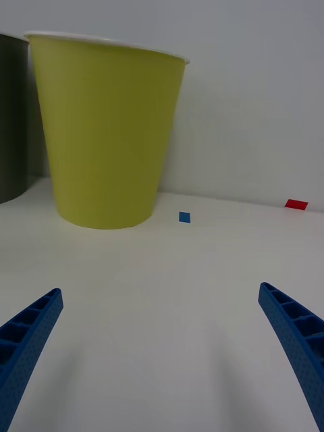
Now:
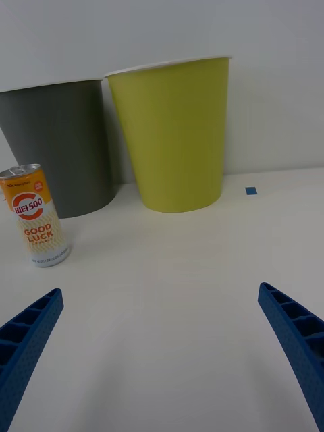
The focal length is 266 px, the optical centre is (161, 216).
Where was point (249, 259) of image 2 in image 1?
[161, 310]
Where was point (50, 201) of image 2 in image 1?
out of view
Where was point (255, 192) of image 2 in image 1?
[188, 220]
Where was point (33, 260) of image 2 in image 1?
out of view
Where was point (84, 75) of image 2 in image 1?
[11, 29]
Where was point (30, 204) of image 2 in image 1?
out of view
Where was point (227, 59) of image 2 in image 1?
[184, 62]
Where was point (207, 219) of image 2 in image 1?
[127, 243]
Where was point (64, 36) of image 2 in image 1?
out of view
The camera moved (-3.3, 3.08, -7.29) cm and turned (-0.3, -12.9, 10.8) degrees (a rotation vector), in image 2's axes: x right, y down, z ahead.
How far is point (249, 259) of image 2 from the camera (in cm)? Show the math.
Match in image 1: (161, 310)
Lens distortion: small
Corrected for the turn = (161, 310) rotated by (0.3, 12.9, -10.8) degrees = (240, 304)
Shift in y = 304 - 259 = 45 px
Pixels from centre = 304 - 216 = 88 px
Depth = (focal length * move down - pixels from centre * move ahead) / shift = (266 * 3.08 - 88 * (-7.29)) / 45 = (819.28 - (-641.52)) / 45 = 1460.8 / 45 = 32.5 cm
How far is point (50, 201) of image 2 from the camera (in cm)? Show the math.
Match in image 1: out of view, so can't triangulate
Estimated depth ≈ 34.6 cm
